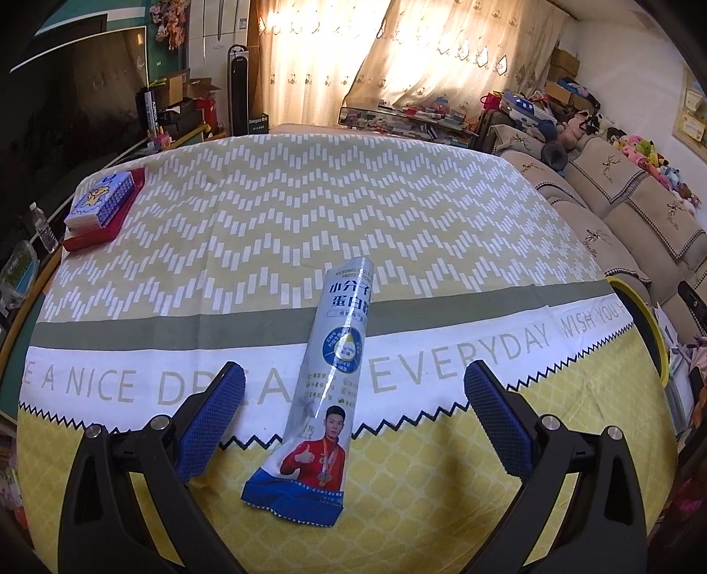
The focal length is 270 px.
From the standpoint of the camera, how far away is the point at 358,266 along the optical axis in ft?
0.44

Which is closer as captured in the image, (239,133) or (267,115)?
(239,133)

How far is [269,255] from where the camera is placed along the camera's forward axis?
6.87 inches

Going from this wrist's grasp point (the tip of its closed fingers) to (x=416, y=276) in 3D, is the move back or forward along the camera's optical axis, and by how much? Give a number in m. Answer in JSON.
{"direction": "forward", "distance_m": 0.049}

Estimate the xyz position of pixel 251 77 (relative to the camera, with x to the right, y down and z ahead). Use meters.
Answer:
(-0.836, -1.801, 1.656)

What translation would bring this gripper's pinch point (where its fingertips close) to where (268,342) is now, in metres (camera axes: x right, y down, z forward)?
(-0.042, -0.008, 0.005)

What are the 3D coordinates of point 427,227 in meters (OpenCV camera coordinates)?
(0.064, -0.053, 0.219)

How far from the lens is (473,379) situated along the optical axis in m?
0.10

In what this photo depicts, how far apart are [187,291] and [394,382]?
0.435 ft

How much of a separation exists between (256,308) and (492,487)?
159 millimetres

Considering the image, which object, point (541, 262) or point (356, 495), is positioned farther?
point (541, 262)

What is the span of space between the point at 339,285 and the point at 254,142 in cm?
21.8

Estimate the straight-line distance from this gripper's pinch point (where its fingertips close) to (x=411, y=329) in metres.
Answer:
0.04

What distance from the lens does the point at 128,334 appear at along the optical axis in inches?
4.72

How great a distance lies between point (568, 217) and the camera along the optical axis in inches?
39.49

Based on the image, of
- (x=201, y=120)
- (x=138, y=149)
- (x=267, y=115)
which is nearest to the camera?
(x=138, y=149)

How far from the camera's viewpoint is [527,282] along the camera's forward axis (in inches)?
7.58

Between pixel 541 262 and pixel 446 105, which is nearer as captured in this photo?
pixel 541 262

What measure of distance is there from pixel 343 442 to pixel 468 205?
25.1cm

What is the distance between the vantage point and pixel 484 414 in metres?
0.09

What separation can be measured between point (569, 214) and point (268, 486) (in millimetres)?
1534

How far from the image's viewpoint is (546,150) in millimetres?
1473

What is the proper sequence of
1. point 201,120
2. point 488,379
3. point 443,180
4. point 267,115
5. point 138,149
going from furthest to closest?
point 267,115, point 201,120, point 138,149, point 443,180, point 488,379

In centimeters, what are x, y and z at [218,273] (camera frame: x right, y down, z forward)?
(-8.4, -1.1, 16.0)

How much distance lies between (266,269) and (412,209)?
14.2cm

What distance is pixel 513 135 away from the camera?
1527 millimetres

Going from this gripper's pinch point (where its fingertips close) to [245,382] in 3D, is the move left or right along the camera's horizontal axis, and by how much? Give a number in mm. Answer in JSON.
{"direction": "left", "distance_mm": 47}
